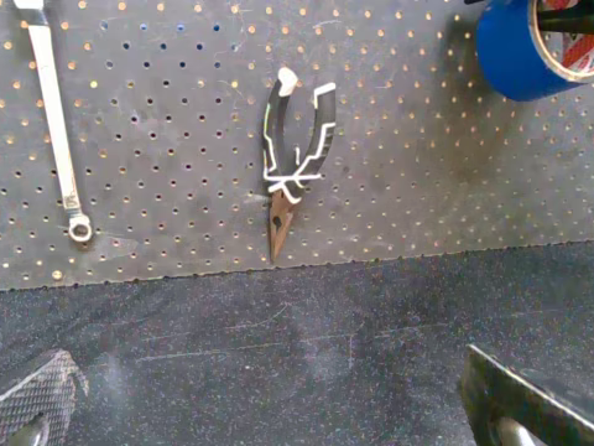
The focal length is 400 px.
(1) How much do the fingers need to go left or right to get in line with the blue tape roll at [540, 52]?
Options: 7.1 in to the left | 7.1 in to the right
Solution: 7.1 in to the right
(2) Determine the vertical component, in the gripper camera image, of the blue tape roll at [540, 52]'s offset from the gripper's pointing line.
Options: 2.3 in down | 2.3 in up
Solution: 2.3 in up
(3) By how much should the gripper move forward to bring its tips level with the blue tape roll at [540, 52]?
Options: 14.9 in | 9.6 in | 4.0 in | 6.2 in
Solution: 9.6 in
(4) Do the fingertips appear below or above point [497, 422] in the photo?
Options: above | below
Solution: above
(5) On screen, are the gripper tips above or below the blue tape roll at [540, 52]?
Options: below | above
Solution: below
